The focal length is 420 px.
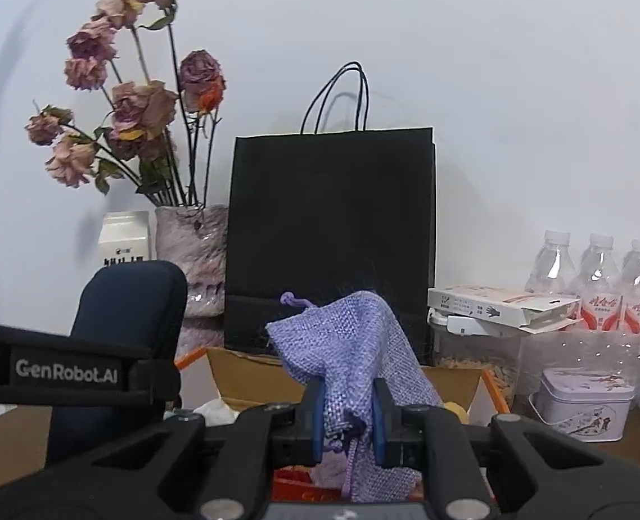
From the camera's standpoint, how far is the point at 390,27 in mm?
529

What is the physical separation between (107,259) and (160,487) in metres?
0.530

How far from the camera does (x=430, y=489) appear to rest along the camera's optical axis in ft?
0.197

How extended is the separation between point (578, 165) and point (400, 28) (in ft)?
1.011

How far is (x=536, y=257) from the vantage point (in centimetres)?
49.3

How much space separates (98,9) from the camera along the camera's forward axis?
1.374ft

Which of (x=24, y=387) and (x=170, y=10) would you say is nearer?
(x=24, y=387)

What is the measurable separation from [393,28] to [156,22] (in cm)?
32.8

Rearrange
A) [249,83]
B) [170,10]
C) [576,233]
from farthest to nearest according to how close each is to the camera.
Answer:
1. [249,83]
2. [576,233]
3. [170,10]

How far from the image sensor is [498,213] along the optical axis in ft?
1.659

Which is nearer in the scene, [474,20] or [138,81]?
[474,20]

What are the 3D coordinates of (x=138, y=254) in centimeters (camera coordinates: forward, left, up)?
(53.1, 24.6, 1.0)

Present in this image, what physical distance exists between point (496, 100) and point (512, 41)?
9.5 cm

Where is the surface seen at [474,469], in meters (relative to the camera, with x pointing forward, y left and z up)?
(0.064, -0.027, -0.037)

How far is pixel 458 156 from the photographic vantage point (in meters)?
0.517

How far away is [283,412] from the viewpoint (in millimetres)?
96

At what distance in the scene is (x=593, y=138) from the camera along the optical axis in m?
0.448
